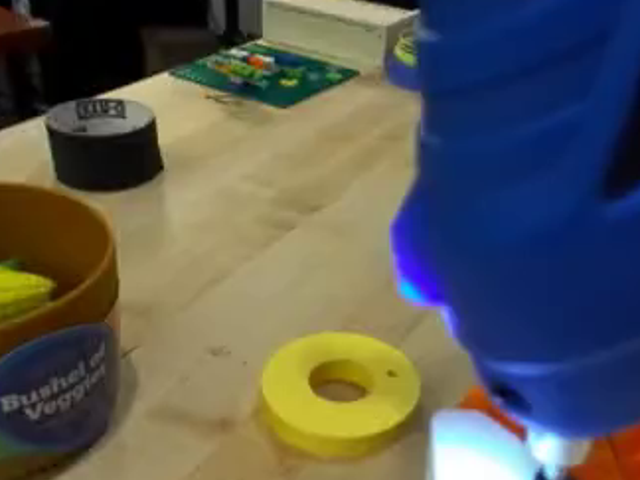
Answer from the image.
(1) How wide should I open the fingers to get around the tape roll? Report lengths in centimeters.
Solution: 8.5 cm
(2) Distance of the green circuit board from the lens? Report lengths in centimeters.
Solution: 85.5 cm
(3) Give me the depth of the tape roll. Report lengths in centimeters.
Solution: 56.4 cm
